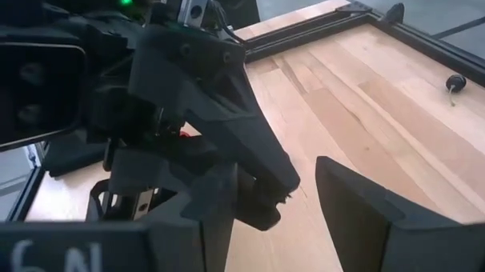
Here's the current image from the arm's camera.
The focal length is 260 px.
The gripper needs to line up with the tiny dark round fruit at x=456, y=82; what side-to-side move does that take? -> Measured left/right from the fingertips, the tiny dark round fruit at x=456, y=82 sits 28.7 cm to the right.
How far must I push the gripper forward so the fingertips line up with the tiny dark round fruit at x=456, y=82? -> The tiny dark round fruit at x=456, y=82 lies ahead of the gripper tips, along the gripper axis, by 28.5 cm.
